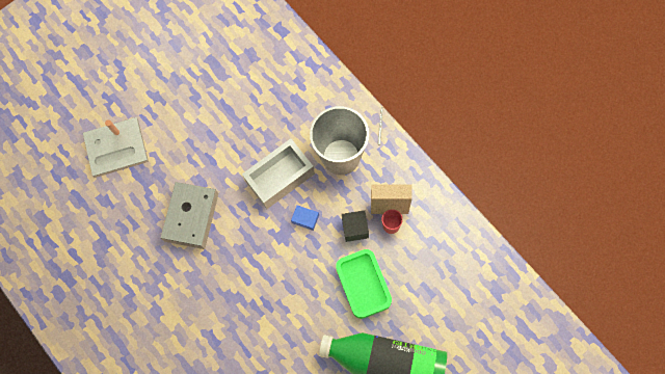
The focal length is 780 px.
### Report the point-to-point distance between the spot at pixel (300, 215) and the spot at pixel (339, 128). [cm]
~14.2 cm.

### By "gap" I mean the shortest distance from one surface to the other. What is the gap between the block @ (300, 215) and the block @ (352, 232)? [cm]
~3.4 cm.

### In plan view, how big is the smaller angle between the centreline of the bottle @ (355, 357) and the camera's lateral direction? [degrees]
~13°.

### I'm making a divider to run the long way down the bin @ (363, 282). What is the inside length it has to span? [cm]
~7.8 cm.

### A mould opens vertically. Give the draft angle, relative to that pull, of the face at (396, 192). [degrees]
~89°.

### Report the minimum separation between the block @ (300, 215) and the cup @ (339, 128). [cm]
~6.6 cm.

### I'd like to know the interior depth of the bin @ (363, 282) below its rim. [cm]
~1.5 cm.

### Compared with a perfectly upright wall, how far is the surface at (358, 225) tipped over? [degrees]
~90°.

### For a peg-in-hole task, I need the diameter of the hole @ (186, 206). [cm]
~1.5 cm.

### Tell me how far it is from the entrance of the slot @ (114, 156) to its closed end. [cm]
~0.7 cm.

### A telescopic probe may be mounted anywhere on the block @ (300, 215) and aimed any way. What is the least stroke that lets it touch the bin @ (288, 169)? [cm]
~2.7 cm.

